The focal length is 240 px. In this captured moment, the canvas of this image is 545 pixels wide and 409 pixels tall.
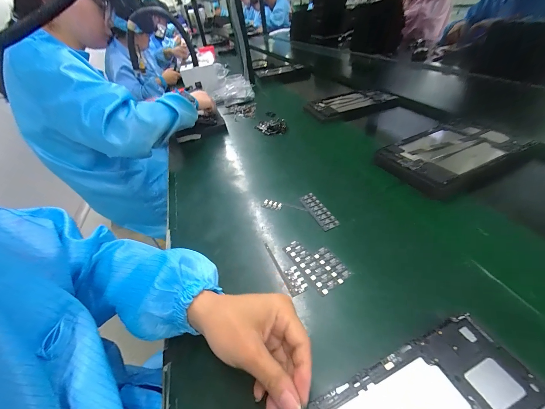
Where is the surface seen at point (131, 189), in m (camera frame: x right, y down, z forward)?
(-0.424, -0.045, 0.716)

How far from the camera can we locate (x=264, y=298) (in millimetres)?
219

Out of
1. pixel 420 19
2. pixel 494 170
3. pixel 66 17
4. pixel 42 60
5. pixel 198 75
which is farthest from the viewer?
pixel 420 19

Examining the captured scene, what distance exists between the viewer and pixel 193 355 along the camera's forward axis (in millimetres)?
273

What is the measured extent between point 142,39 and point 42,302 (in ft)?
5.133

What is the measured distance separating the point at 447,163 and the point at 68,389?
22.72 inches

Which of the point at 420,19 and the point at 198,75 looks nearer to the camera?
the point at 198,75

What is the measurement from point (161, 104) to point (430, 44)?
125.8 cm

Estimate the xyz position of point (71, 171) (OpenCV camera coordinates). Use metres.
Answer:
(-0.537, -0.087, 0.633)

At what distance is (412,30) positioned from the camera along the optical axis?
1.249 m

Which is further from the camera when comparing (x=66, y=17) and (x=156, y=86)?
(x=156, y=86)

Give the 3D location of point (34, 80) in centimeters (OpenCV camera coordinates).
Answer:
(-51.8, -27.0, 51.6)

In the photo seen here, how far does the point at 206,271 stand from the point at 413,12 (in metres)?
1.676

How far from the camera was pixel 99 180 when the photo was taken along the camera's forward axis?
66.5 centimetres

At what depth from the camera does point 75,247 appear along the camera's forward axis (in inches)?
10.20

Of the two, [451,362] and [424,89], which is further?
[424,89]

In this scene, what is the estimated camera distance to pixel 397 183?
445mm

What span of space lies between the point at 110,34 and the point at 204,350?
849 millimetres

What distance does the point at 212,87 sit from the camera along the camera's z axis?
3.566 feet

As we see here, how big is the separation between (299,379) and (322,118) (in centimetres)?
64.9

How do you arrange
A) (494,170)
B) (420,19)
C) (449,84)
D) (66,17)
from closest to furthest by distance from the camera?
(494,170)
(66,17)
(449,84)
(420,19)

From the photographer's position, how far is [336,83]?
3.129 feet

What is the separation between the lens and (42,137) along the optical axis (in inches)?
22.66
